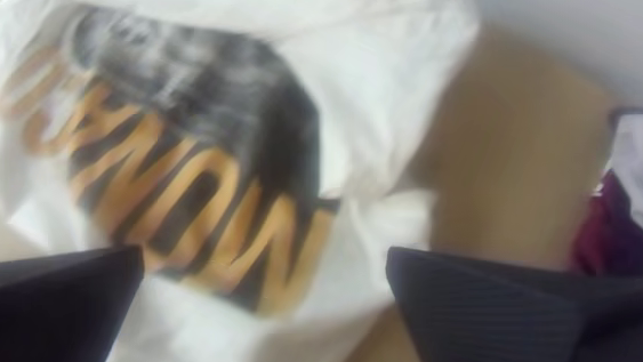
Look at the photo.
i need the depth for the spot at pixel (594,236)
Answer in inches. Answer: It's about 10.4 in away.
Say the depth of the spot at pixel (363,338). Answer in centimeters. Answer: Somewhere near 24.9 cm.
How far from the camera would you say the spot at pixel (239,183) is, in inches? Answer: Somewhere near 10.5 in.
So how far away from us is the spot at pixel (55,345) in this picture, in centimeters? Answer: About 5.8 cm.
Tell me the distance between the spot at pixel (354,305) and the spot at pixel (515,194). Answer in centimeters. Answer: About 17.0 cm.
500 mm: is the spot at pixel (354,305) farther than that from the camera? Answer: no
